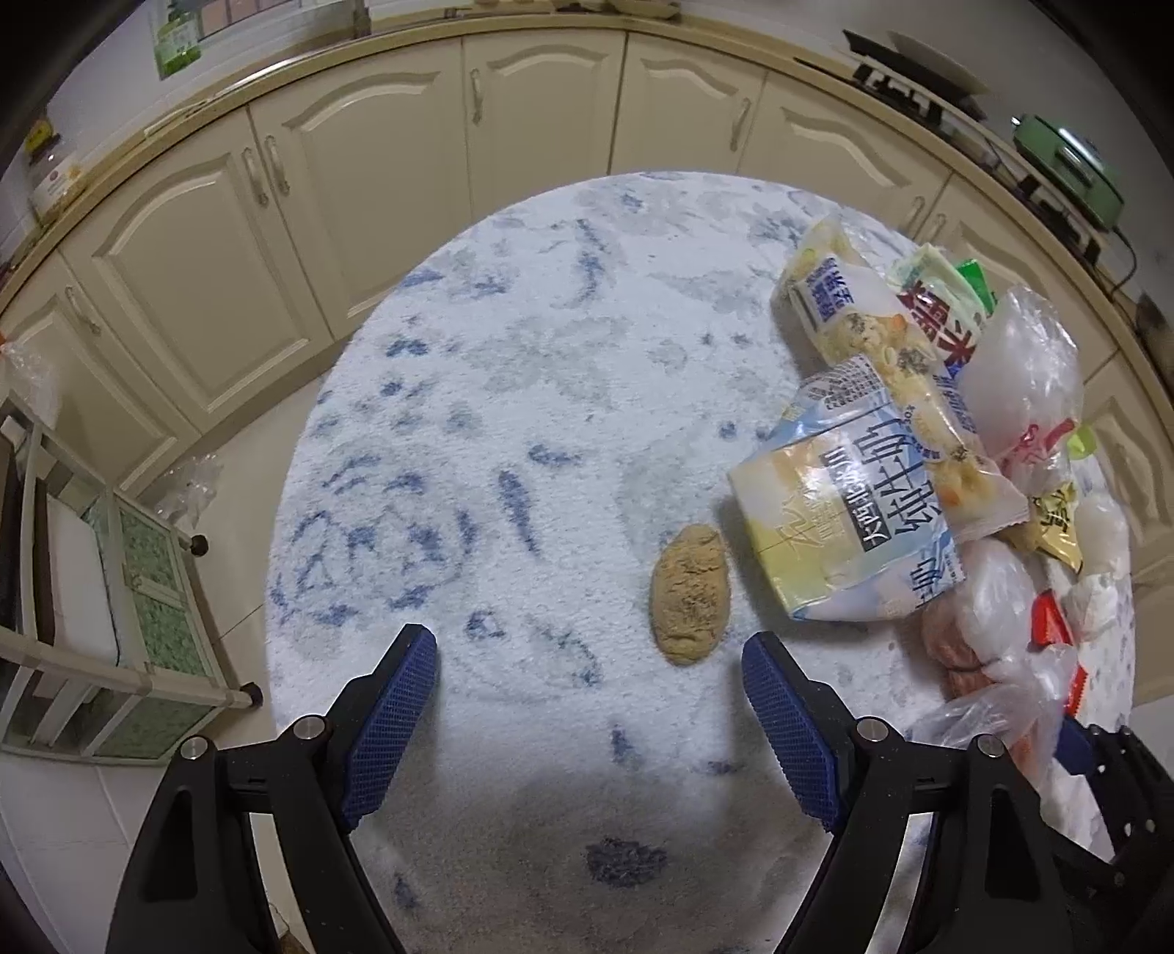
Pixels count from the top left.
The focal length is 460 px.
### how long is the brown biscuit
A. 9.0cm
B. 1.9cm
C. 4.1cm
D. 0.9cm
C

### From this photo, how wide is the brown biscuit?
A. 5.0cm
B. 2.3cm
B

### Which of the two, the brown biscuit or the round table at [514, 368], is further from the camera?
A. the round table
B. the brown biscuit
A

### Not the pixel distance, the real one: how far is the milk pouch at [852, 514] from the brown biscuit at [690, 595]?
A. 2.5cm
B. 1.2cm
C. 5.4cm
C

